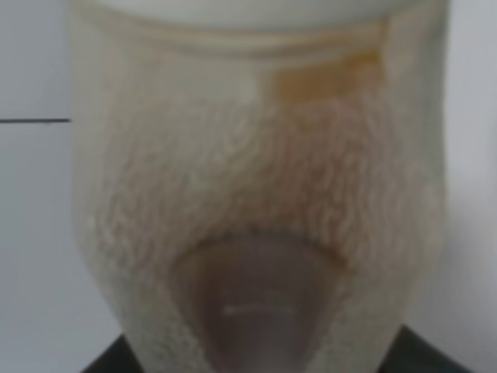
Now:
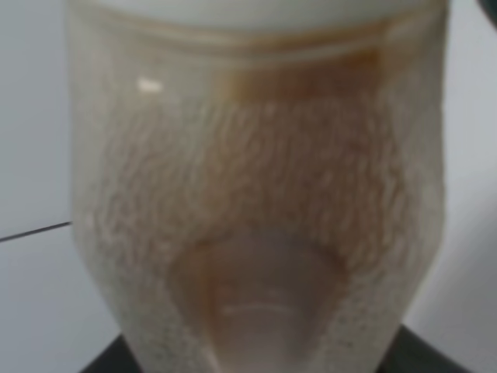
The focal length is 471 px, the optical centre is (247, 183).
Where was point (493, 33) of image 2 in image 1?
out of view
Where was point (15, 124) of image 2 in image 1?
out of view
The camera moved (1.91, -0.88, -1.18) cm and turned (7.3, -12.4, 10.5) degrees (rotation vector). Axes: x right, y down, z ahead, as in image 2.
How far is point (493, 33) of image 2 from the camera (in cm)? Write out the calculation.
In image 1: out of view, so can't triangulate
Estimated depth ≈ 16.8 cm
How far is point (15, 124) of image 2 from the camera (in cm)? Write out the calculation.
In image 1: out of view, so can't triangulate
Estimated depth ≈ 36.7 cm
